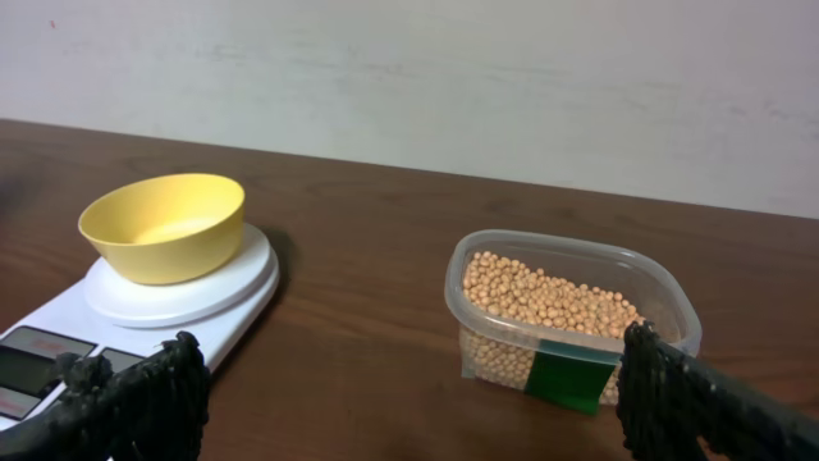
**Question:** How far must I translate sideways so my jaws align with the scale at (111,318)? Use centimetres. No need to be exact. Use a full sentence.
**Answer:** The left/right displacement of the scale relative to the tool tip is 22 cm left.

**Question:** Does the bowl at (160,226) appear on the right-hand side relative to the gripper? Reply YES or NO.
**Answer:** NO

**Question:** how far forward along the approach axis is the scale relative to the finger tips
Use centimetres. No need to be exact. Use a full sentence.
**Answer:** Measured along the approach axis, the fingertips are short of the scale by 17 cm.

**Question:** How far off is the bowl at (160,226) from whoever took this picture? Use centimetres. No need to be exact. Use a full sentence.
**Answer:** By my estimate, the bowl at (160,226) is 37 cm from the camera.

